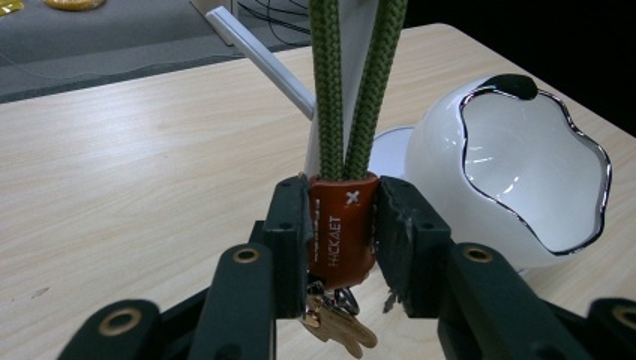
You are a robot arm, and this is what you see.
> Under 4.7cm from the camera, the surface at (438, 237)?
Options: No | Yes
No
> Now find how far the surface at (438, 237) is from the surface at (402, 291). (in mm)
16mm
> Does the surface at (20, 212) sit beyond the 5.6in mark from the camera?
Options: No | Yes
Yes
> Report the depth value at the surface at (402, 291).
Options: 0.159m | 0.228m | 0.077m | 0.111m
0.077m
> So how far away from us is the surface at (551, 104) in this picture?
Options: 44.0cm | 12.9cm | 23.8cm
23.8cm
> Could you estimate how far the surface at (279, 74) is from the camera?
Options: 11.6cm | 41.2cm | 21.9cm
11.6cm
